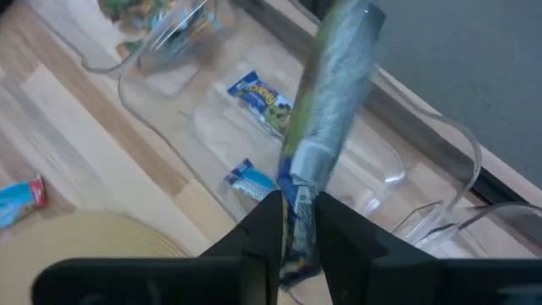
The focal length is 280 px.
Say which is more distant from the camera: the surface at column 510, row 202 or the silvery-green bar at column 332, row 94.
[A] the surface at column 510, row 202
[B] the silvery-green bar at column 332, row 94
Answer: A
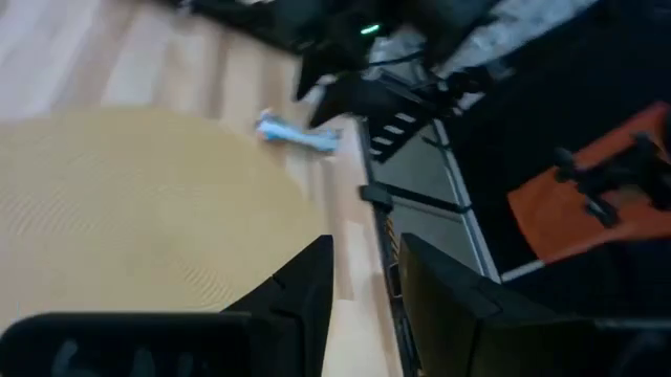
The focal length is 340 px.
Say which is more distant from the camera: the granola bar at column 296, row 133 or the surface at column 29, row 292.
[A] the granola bar at column 296, row 133
[B] the surface at column 29, row 292
Answer: A
